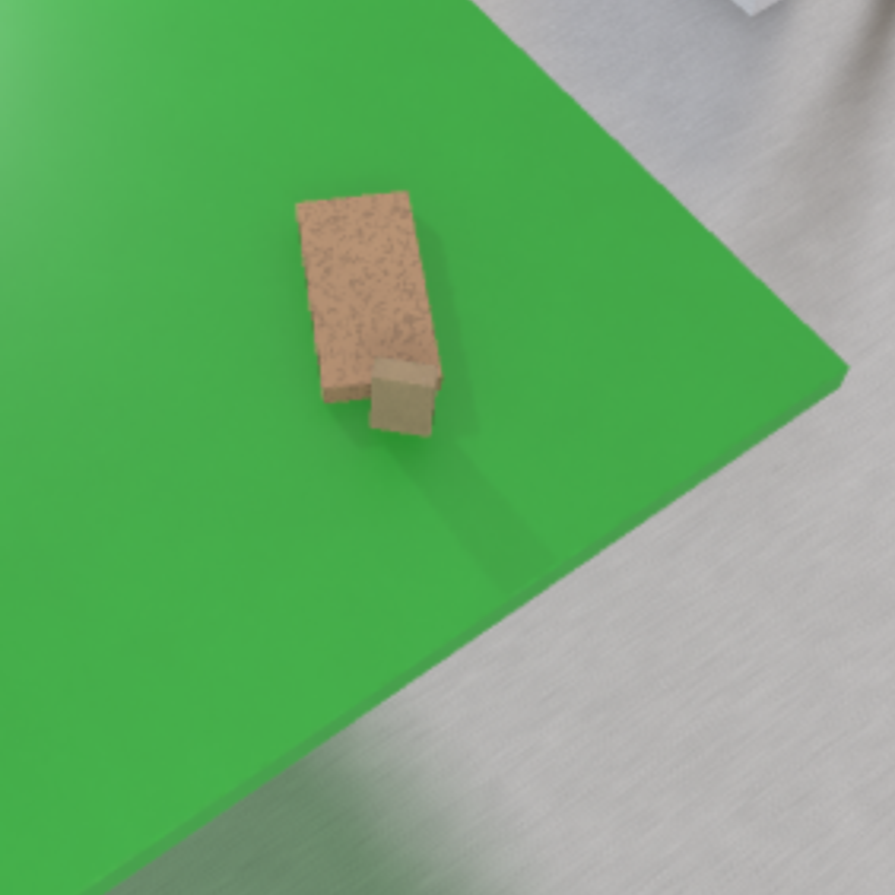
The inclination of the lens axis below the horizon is 61 degrees.
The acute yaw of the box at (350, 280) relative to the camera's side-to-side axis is 81 degrees.
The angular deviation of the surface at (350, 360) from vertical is 90 degrees.
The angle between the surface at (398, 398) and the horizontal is 89 degrees.
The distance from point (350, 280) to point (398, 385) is 11.0 centimeters.
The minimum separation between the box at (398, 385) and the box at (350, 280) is 0.7 centimeters.
